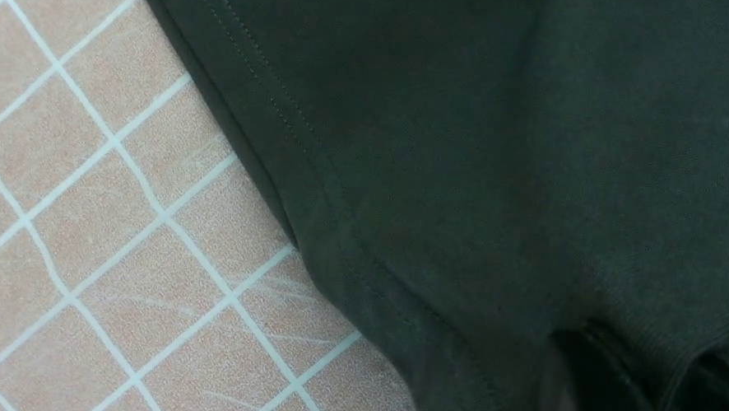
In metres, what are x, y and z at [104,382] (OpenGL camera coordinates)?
(-0.097, -0.066, -0.276)

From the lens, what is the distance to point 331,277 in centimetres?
23.1

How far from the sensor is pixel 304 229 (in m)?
0.24

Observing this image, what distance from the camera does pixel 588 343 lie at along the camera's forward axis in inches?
4.33

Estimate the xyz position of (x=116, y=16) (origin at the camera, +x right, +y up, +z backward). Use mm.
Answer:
(-96, 73, -284)

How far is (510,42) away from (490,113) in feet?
0.09

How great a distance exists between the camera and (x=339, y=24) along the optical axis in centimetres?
25.5

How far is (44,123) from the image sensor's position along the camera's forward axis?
11.28 inches

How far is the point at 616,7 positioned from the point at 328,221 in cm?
10.6

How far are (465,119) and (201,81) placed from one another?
0.10 metres

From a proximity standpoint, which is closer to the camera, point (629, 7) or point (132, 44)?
point (629, 7)

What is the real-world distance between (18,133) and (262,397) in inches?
5.57

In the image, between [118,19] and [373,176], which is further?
[118,19]

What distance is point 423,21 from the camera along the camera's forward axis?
249 millimetres

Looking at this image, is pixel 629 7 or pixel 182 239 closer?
pixel 629 7

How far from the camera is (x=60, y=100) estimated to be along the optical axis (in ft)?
0.94

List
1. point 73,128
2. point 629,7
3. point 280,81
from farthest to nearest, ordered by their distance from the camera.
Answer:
point 73,128
point 280,81
point 629,7

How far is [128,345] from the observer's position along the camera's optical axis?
275mm

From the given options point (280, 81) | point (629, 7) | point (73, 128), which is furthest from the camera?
point (73, 128)

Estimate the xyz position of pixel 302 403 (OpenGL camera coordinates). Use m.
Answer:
(-0.022, -0.070, -0.262)

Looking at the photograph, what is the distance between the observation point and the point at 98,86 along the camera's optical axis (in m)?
0.28

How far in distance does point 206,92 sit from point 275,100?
1.13 inches
